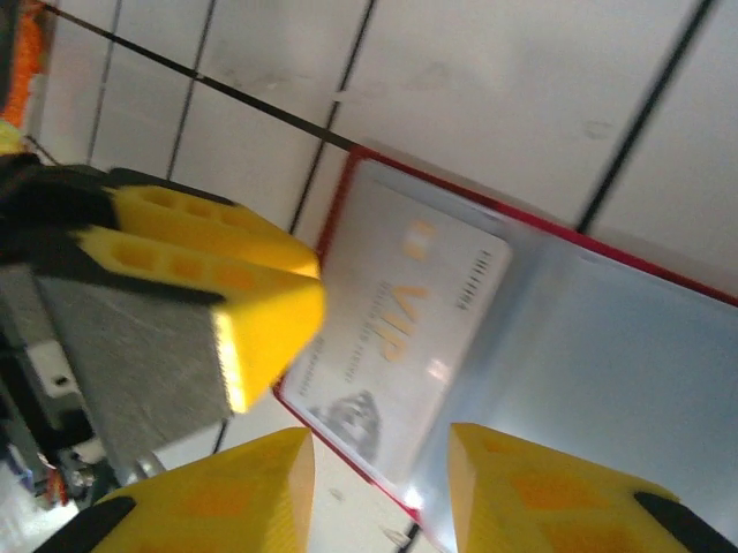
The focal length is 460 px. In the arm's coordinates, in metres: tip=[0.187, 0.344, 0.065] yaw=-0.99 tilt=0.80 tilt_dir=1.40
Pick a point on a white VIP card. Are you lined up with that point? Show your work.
White VIP card: pixel (392, 334)
Where the gripper would land if it went straight down: (470, 408)
Gap right in the picture: about -0.025 m
Gap up in the picture: about 0.020 m
Picture right, in the arm's axes = (cos(yaw), sin(yaw)) = (cos(-0.99), sin(-0.99)) = (0.549, -0.836)
Picture up, in the arm's axes = (-sin(yaw), cos(yaw)) = (0.836, 0.549)
Move = gap right * picture right + gap up * picture up = -0.025 * (0.549, -0.836) + 0.020 * (0.836, 0.549) = (0.003, 0.032) m
Goal = tip + move = (0.187, 0.344) + (0.003, 0.032) = (0.190, 0.376) m
Length of the move = sqrt(0.003^2 + 0.032^2) = 0.032 m
Lined up (within 0.02 m)? 0.032 >= 0.02, so no
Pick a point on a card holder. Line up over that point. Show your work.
Card holder: pixel (600, 334)
Where the gripper would land if it went straight down: (470, 408)
Gap right in the picture: about 0.035 m
Gap up in the picture: about 0.022 m
Picture right, in the arm's axes = (cos(yaw), sin(yaw)) = (cos(-0.99), sin(-0.99)) = (0.549, -0.836)
Picture up, in the arm's axes = (-sin(yaw), cos(yaw)) = (0.836, 0.549)
Move = gap right * picture right + gap up * picture up = 0.035 * (0.549, -0.836) + 0.022 * (0.836, 0.549) = (0.038, -0.017) m
Goal = tip + move = (0.187, 0.344) + (0.038, -0.017) = (0.225, 0.327) m
Length of the move = sqrt(0.038^2 + (-0.017)^2) = 0.042 m
Lined up already (within 0.02 m)? 0.042 >= 0.02, so no
